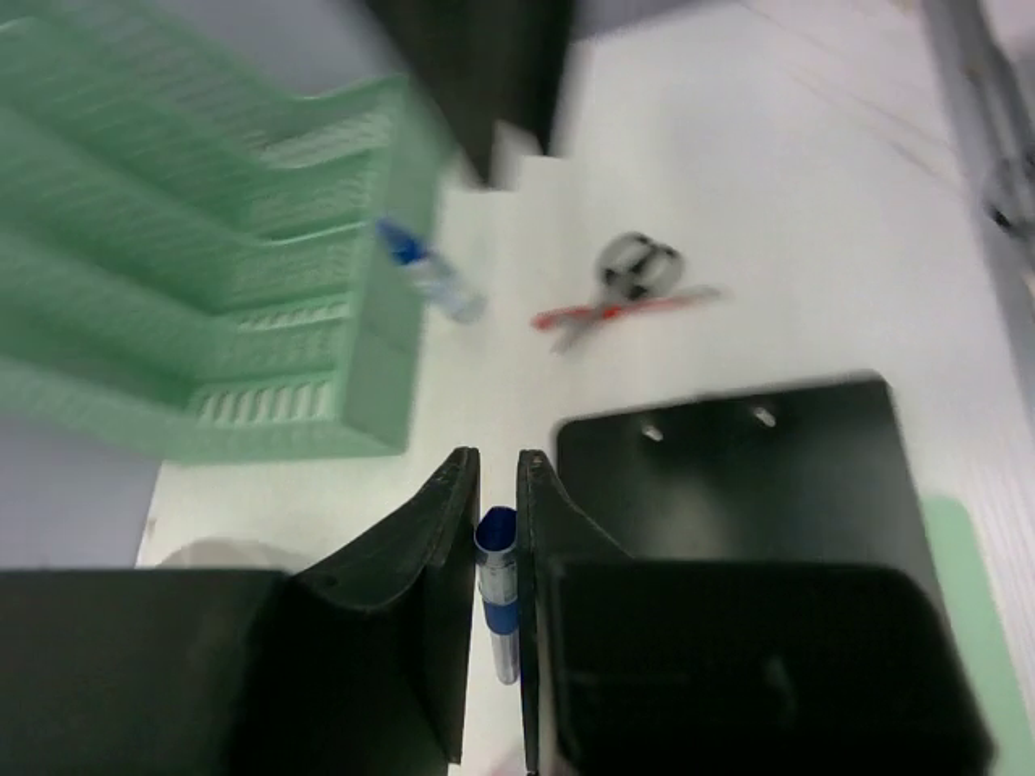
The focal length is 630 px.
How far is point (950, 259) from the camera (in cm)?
41.7
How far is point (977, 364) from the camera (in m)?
0.385
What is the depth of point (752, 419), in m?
0.418
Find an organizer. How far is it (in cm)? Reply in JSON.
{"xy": [206, 299], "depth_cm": 62.0}
